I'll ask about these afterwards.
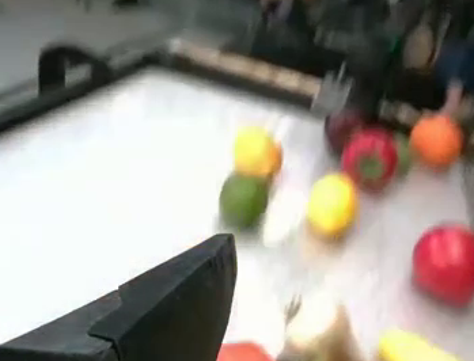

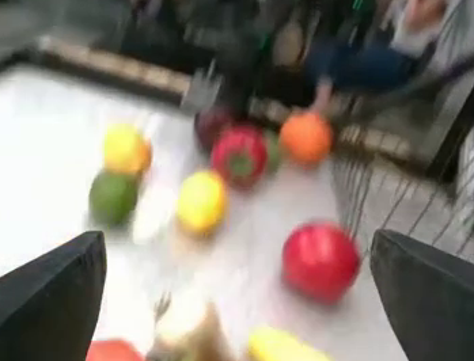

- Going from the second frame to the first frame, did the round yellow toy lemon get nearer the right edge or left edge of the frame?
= right edge
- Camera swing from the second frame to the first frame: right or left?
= left
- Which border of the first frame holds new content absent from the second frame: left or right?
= left
